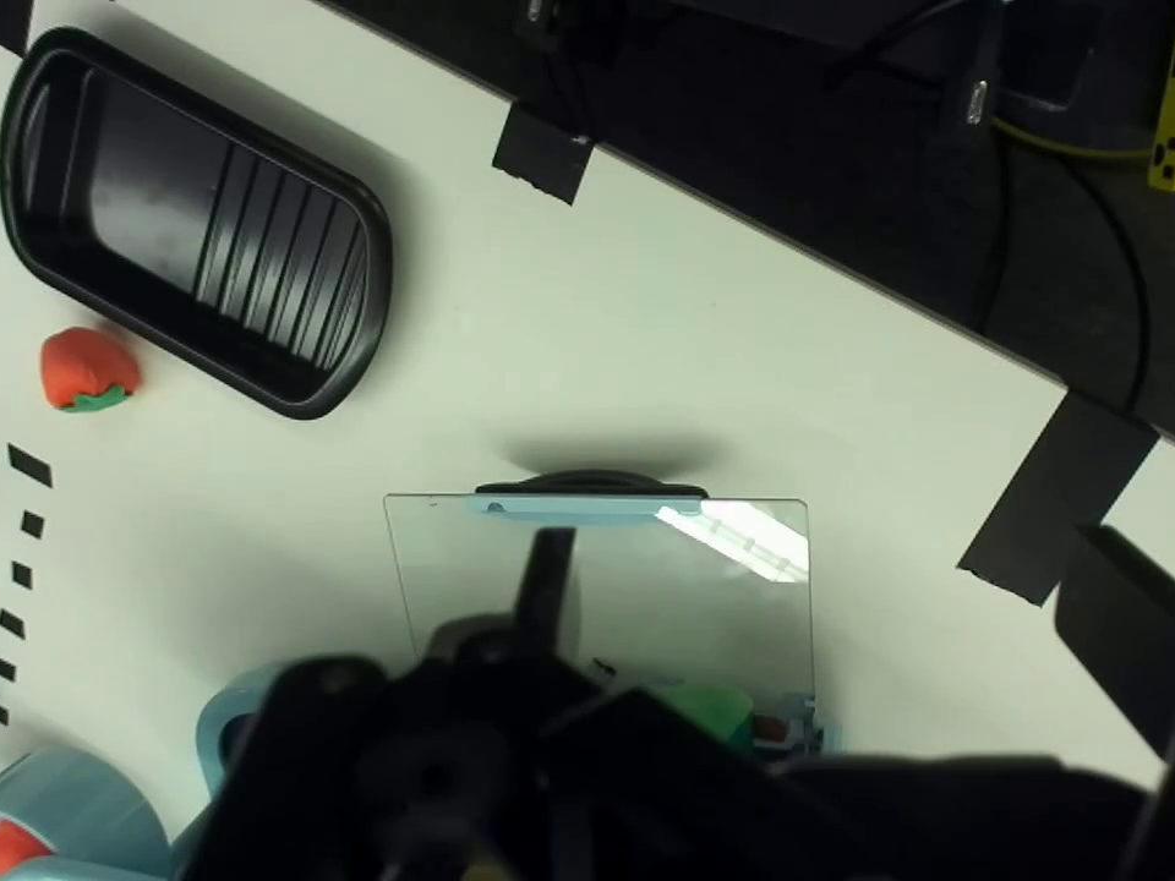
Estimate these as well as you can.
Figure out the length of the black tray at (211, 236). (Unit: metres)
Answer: 0.253
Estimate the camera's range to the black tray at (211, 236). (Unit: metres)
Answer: 0.547
